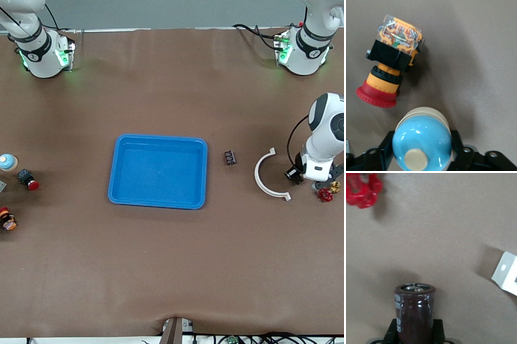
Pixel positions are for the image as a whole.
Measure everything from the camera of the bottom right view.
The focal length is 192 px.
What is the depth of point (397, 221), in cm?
15.3
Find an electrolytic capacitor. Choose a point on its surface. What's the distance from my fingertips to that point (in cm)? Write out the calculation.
Where the fingertips would meet: at (416, 336), depth ≈ 16.4 cm
Electrolytic capacitor: at (413, 327), depth ≈ 13.2 cm
Ahead = object depth − fingertip depth = 13.2 − 16.4 = -3.2 cm
Right of the fingertips ≈ 0.0 cm
Down from the fingertips ≈ -1.9 cm
Total distance = √(ahead² + right² + down²) = √((-3.2)² + 0.0² + (-1.9)²) = 3.7 cm
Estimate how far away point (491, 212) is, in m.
0.152
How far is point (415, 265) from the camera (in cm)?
15.8
